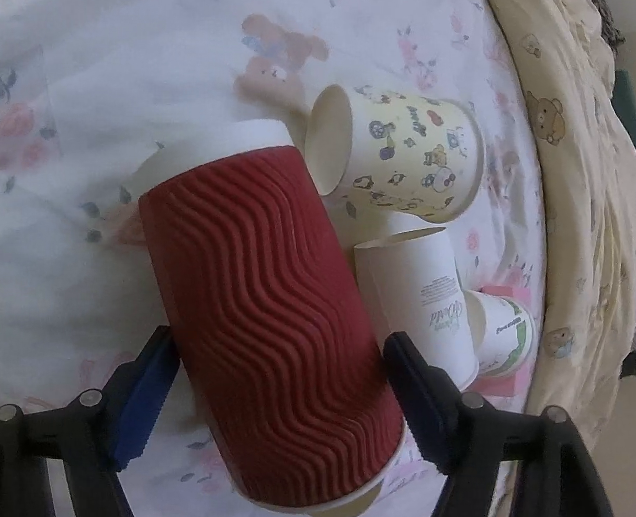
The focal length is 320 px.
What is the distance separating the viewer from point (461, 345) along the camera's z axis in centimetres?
14.7

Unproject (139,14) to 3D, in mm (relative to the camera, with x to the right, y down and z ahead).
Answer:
(-77, -111, 98)

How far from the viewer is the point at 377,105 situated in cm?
11.9

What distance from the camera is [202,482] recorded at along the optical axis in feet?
0.47

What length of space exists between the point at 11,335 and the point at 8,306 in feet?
0.04

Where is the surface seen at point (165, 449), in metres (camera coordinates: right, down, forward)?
(-0.074, 0.098, 0.129)

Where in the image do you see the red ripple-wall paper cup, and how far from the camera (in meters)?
[264,313], 0.086 meters

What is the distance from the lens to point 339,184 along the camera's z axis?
0.13 metres

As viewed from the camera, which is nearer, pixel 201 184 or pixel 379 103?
pixel 201 184

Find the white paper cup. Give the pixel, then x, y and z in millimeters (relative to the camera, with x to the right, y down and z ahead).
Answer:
(426, 296), at (50, 17, 143)

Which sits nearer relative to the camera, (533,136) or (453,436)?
(453,436)

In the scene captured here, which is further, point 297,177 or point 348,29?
point 348,29

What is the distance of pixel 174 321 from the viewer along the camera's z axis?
0.311 feet

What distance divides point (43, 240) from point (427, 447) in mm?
153

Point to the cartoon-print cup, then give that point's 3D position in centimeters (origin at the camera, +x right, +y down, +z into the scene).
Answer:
[405,160], at (3.7, -4.0, 12.6)

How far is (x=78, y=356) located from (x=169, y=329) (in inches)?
1.96

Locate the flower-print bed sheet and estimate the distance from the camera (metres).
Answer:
[18,175], 0.083 metres

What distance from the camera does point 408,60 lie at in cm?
20.0

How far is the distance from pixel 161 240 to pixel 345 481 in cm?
9.5

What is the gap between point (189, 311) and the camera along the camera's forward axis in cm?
8.9

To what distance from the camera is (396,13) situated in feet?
0.63
